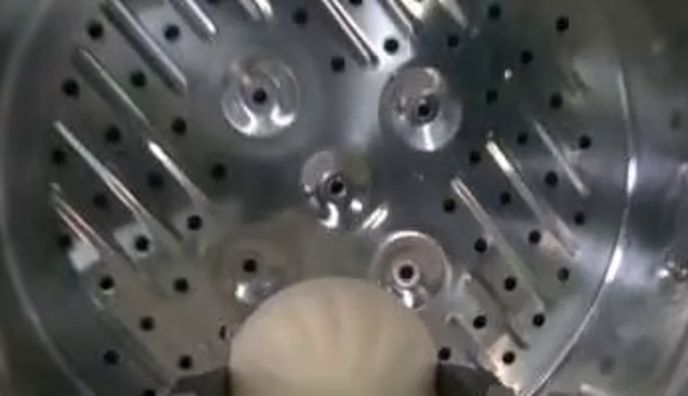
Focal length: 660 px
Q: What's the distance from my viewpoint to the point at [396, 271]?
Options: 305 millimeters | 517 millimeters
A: 305 millimeters
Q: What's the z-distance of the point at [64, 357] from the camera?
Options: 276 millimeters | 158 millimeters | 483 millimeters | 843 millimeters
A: 276 millimeters
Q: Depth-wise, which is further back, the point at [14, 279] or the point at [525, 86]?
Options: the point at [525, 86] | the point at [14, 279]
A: the point at [525, 86]
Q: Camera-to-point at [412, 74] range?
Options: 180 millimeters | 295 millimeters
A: 295 millimeters
